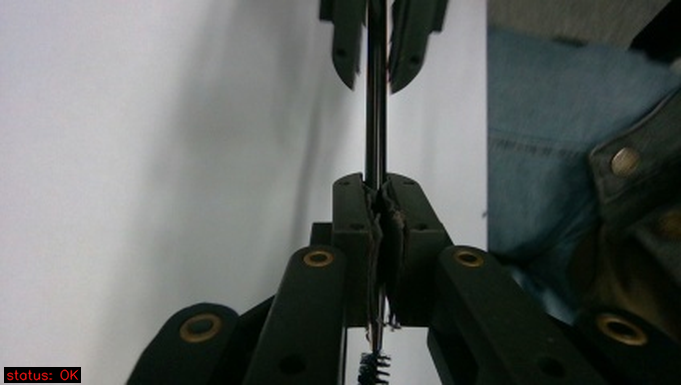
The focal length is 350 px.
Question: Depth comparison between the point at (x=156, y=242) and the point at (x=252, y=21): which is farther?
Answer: The point at (x=252, y=21) sits farther back.

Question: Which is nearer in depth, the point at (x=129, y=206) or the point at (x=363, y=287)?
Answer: The nearer one is the point at (x=363, y=287).

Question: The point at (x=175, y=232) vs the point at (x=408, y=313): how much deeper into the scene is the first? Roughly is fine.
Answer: I'd say 0.09 metres.

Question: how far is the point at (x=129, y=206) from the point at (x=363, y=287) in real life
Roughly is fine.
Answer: Roughly 0.14 metres in a straight line.

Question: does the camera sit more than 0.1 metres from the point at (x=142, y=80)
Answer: yes

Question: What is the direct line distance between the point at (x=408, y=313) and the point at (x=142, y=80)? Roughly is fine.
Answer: About 0.18 metres, straight-line.

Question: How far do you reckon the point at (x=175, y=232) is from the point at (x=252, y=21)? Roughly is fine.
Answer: approx 0.12 metres

